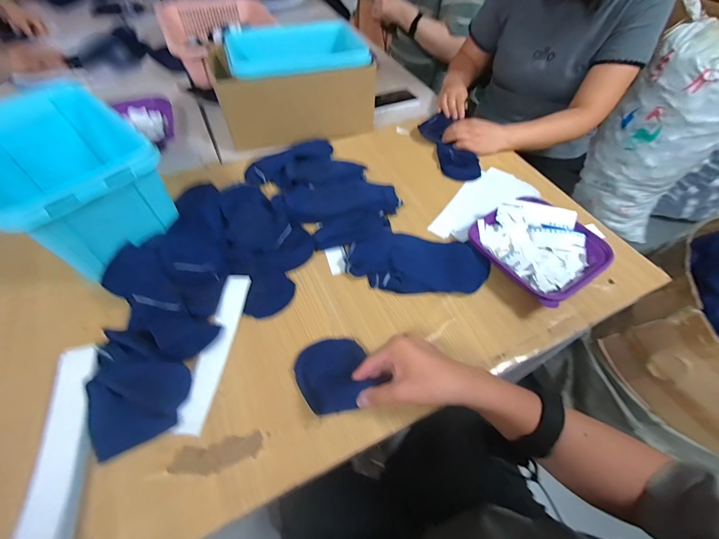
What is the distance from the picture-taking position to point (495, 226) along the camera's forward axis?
0.57 m

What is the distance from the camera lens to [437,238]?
0.58 metres

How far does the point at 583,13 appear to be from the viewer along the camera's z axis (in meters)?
0.71

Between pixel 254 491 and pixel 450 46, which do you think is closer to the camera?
pixel 254 491

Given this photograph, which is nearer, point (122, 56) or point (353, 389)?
point (353, 389)

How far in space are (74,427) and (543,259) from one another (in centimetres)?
66.6

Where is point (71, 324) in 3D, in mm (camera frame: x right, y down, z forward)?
(-397, 76, 452)

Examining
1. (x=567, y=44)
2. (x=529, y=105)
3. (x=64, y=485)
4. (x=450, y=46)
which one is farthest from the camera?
(x=450, y=46)

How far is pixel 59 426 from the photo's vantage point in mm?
356

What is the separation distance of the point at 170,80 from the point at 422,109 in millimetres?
688

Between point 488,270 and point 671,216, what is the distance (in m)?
1.83

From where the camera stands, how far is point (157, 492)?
0.35 m

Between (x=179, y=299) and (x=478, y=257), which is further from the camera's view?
(x=478, y=257)

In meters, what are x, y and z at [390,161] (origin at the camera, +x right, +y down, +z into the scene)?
(0.068, -0.234, 0.707)

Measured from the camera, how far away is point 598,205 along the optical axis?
62.55 inches

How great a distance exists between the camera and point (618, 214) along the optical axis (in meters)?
1.57

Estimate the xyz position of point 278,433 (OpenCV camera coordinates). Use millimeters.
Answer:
(-96, 194, 386)

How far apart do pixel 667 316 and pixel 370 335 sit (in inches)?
30.62

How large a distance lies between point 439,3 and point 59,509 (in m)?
1.49

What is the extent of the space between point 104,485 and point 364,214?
19.64 inches

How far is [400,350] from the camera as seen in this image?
14.49 inches

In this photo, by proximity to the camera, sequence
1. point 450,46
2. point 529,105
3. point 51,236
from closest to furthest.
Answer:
point 51,236 < point 529,105 < point 450,46

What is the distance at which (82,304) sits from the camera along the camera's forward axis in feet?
1.55
